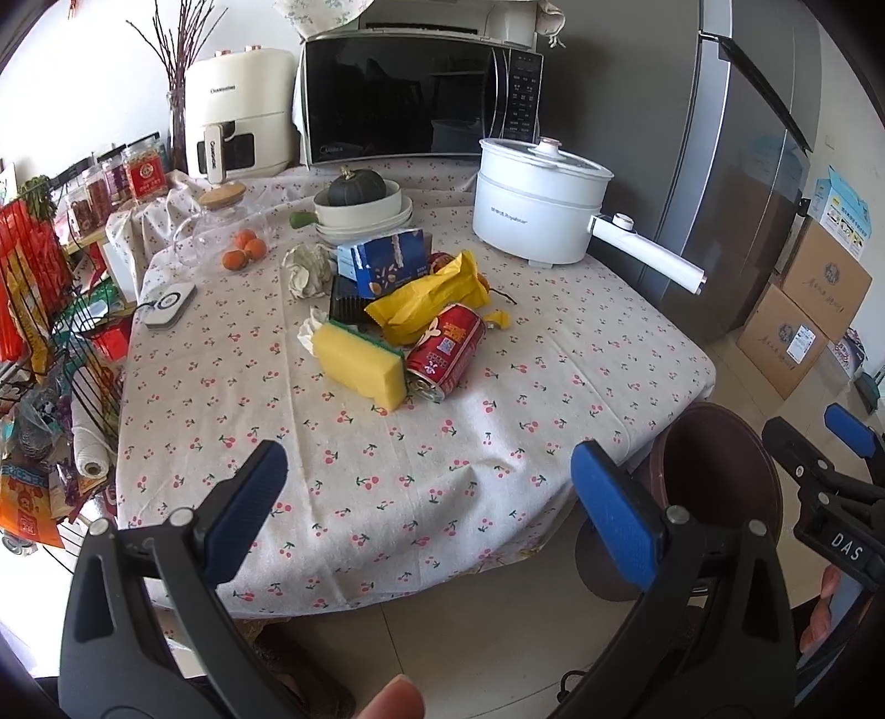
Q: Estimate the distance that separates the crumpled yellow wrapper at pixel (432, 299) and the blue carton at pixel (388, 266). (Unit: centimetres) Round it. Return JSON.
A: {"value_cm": 6}
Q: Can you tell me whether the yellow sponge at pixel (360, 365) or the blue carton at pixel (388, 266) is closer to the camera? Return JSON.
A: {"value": "yellow sponge"}
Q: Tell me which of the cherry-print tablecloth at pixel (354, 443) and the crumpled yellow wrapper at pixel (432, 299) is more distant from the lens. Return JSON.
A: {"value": "crumpled yellow wrapper"}
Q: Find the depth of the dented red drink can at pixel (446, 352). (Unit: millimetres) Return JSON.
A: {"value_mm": 302}
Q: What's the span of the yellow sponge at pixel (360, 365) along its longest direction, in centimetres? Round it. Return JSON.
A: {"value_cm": 10}
